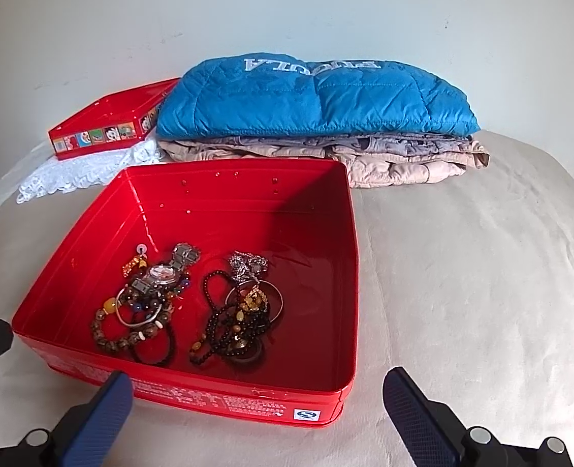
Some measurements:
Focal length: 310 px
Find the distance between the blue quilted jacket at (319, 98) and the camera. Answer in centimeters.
40.0

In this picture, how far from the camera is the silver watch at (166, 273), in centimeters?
26.2

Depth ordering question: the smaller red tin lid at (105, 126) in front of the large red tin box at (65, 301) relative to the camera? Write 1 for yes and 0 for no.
0

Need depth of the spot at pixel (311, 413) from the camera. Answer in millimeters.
157

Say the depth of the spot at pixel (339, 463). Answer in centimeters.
15.6

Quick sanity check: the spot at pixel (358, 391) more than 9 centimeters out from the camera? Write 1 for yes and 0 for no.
1

